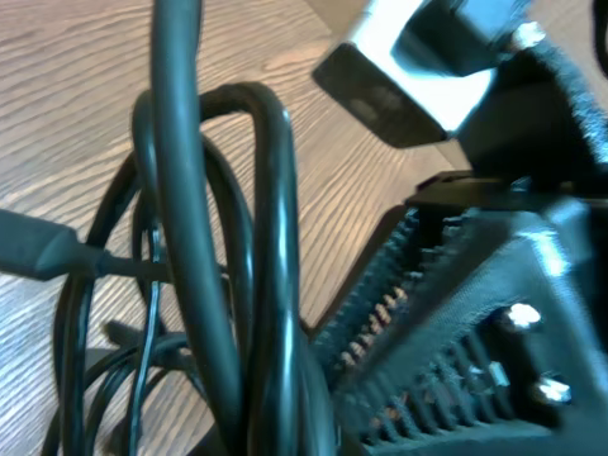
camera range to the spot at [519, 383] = 0.100 m
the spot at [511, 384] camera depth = 0.101 m
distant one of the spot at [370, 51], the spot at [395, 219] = The spot at [395, 219]
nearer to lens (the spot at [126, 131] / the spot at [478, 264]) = The spot at [478, 264]
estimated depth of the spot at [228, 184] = 0.089 m
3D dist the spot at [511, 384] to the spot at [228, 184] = 0.083 m
